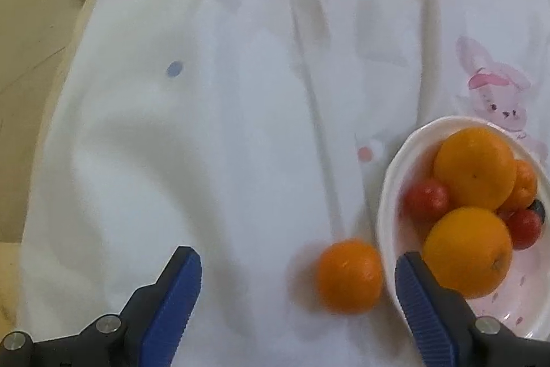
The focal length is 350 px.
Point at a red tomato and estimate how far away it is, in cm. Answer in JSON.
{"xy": [425, 199], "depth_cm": 21.8}
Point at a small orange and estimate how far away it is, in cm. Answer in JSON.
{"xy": [350, 268], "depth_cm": 17.4}
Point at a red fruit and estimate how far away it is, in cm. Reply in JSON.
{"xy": [523, 225], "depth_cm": 22.9}
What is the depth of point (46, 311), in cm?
15.5
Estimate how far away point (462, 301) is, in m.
0.083
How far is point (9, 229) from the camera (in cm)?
56.9
